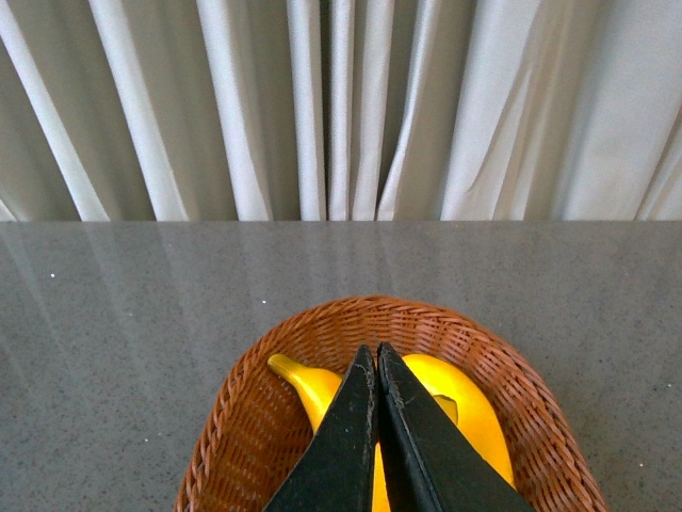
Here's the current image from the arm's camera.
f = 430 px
- Estimate depth: point (222,272).
- I'd estimate 547 mm.
- Pick the nearer of point (129,456) and point (593,331).
- I'd say point (129,456).
- Is point (106,322) further away from the camera than point (22,156)? True or false?
- False.
- Estimate the camera's range to point (135,442).
- That's 346 mm.
- the camera and point (183,243) more than 200 mm apart? True or false?
- True.
- Tell me how far it is between point (129,456) and point (183,243).
- Looks like 335 mm.
